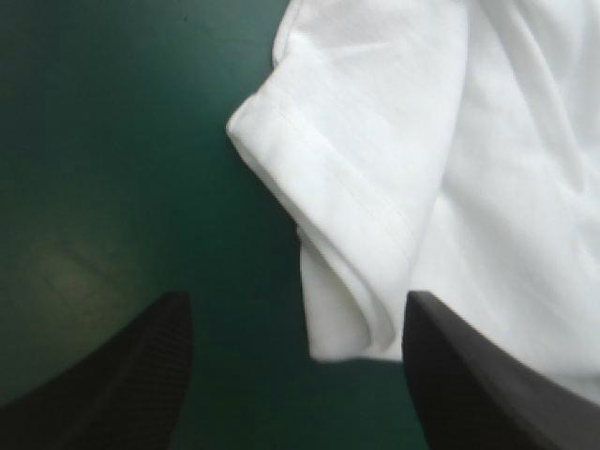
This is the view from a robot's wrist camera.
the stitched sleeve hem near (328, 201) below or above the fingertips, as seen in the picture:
above
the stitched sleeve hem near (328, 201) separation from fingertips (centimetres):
4.9
